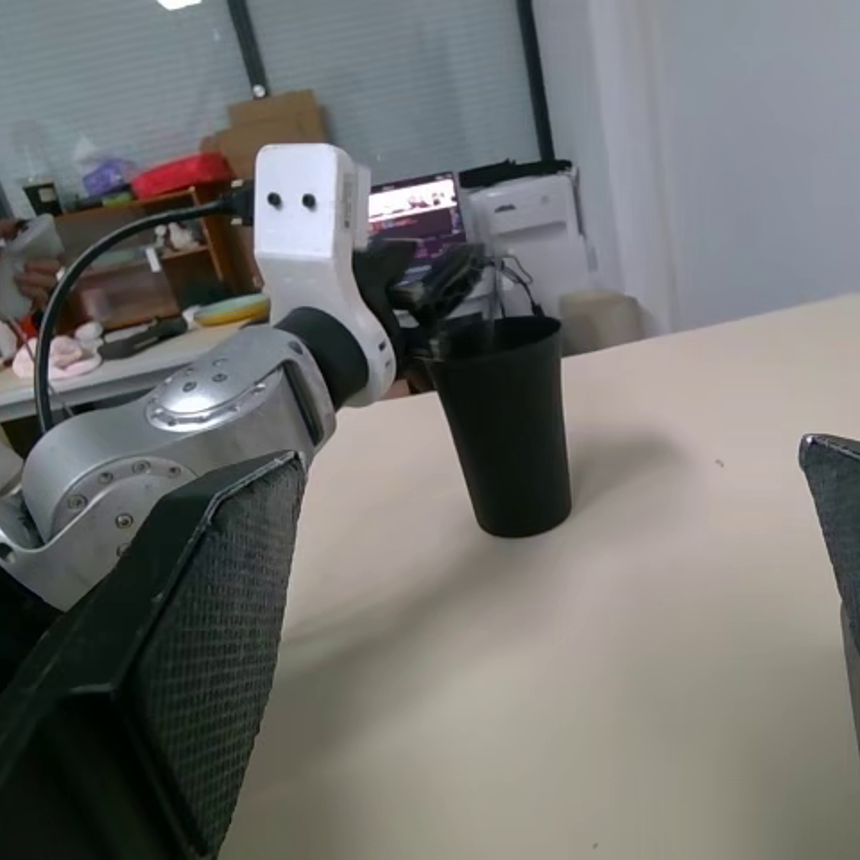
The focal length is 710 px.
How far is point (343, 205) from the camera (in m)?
0.296
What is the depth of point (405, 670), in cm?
31.3
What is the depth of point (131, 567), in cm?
6.6
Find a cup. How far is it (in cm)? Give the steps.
Location: (513, 411)
Edges: (452, 431), (563, 424)
Apparent size = sqrt((563 - 452)^2 + (431 - 424)^2) = 111 px
True size ≈ 6.1 cm
Depth = focal length * true size / apparent size = 710 * 6.1 / 111 = 39.0 cm
